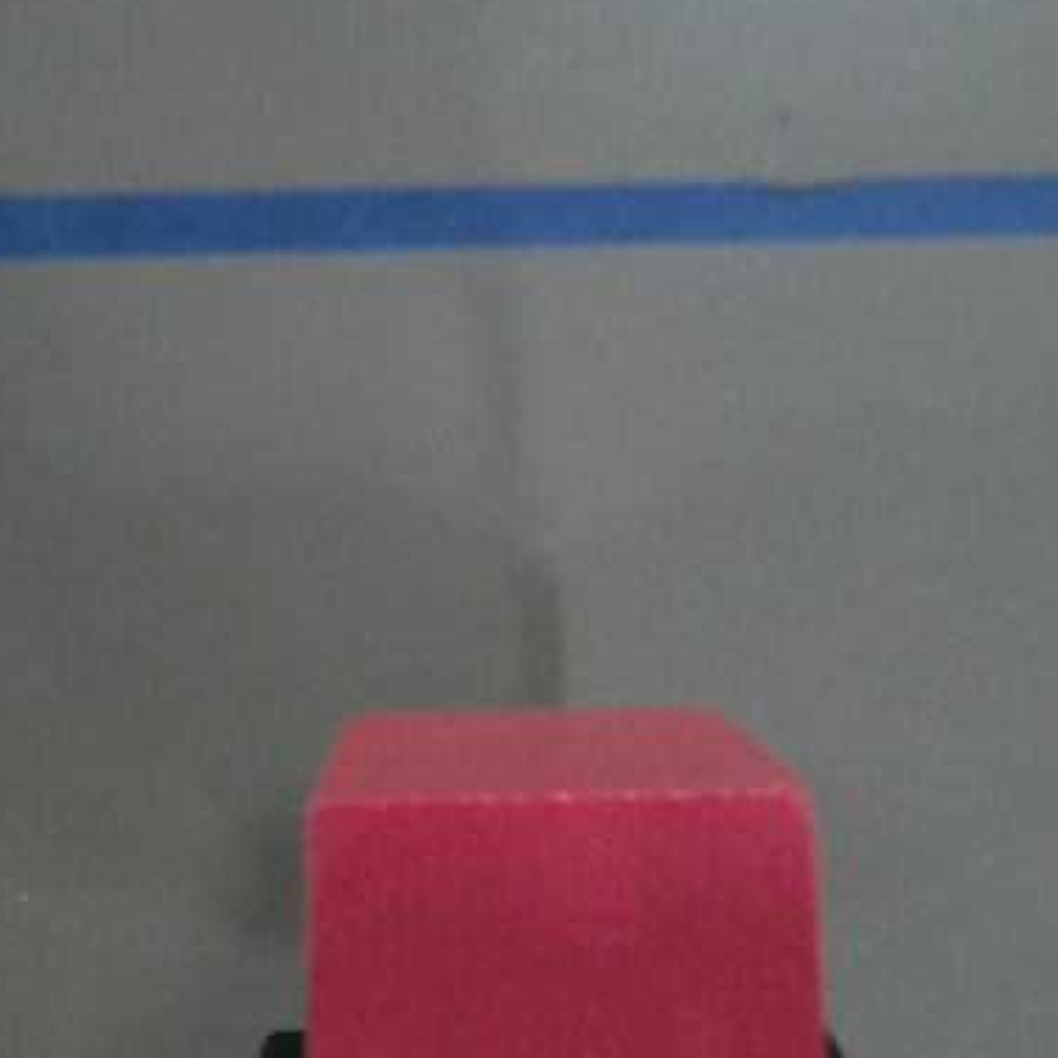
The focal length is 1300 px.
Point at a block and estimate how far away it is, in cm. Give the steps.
Position in the image: (562, 882)
Opposite edges: (307, 882), (815, 882)
Span in the image = 815 - 307 = 508 px
True span ≈ 4.9 cm
Depth = focal length · true span / span in the image = 1300 · 4.9 / 508 = 12.5 cm
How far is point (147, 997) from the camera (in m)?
0.197
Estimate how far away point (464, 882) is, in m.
0.125
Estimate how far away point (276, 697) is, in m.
0.203
